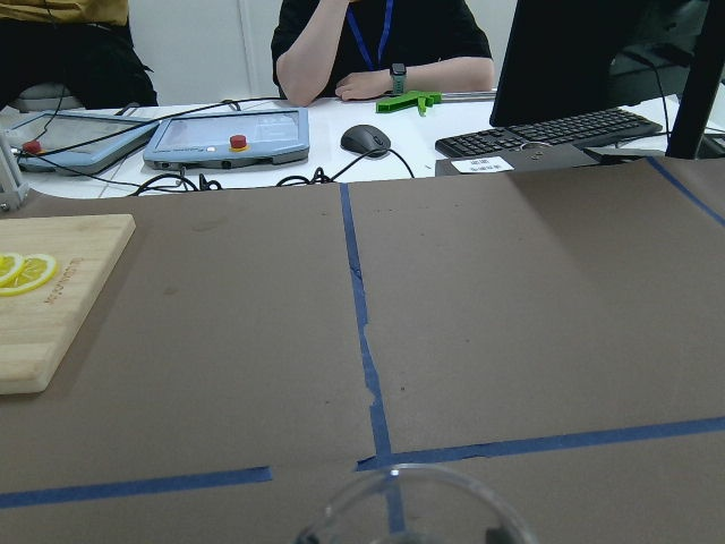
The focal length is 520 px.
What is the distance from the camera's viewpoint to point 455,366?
396 mm

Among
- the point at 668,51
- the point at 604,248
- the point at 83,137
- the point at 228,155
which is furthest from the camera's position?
the point at 83,137

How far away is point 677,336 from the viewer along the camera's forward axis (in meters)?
0.420

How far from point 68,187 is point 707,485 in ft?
3.122

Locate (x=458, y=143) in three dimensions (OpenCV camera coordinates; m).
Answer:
(0.176, -0.236, 0.975)

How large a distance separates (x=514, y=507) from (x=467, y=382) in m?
0.097

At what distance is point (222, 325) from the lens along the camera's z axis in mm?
439

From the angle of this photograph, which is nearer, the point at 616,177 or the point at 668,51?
the point at 616,177

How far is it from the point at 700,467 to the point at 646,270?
217mm

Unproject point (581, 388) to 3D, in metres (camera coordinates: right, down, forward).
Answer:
(0.157, 0.085, 0.377)

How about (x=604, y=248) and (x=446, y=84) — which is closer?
(x=604, y=248)

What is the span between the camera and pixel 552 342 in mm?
416

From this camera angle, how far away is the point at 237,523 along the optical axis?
299 mm

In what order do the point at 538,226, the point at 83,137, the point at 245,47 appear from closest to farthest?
the point at 538,226 → the point at 83,137 → the point at 245,47

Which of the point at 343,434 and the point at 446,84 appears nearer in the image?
the point at 343,434

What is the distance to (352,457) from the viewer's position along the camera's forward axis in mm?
333

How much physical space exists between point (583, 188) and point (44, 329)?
1.898ft

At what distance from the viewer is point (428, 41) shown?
4.183 ft

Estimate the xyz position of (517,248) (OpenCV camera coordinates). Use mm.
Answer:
(154, -22, 527)

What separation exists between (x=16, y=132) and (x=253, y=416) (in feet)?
3.180

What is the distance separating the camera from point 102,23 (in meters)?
1.473

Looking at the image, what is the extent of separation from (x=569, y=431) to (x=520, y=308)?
12.7 cm

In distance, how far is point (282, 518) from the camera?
30.1 centimetres
